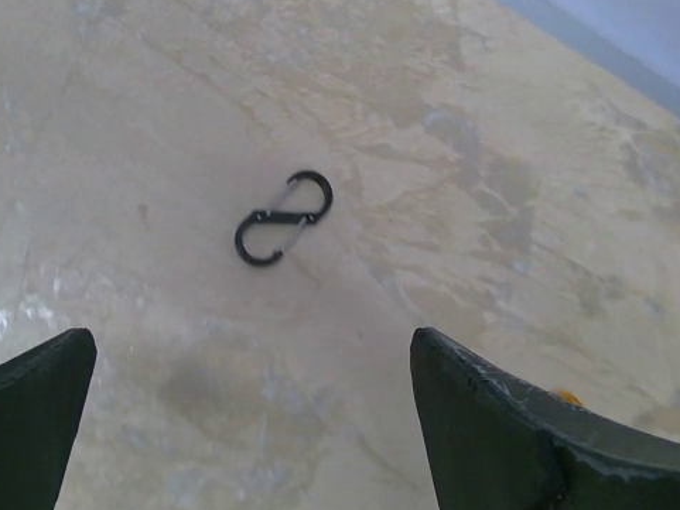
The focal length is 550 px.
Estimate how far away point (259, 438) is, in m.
0.224
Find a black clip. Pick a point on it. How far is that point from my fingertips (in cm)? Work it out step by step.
Where the fingertips would meet: pixel (250, 341), depth: about 14.8 cm
Black clip: pixel (269, 215), depth: about 23.6 cm
Ahead = object depth - fingertip depth = 23.6 - 14.8 = 8.8 cm
Right of the fingertips: about 0.3 cm
Down from the fingertips: about -3.9 cm
Distance = sqrt(ahead^2 + right^2 + down^2) = sqrt(8.8^2 + 0.3^2 + (-3.9)^2) = 9.6 cm
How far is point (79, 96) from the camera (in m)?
0.231
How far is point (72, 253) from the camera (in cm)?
22.1
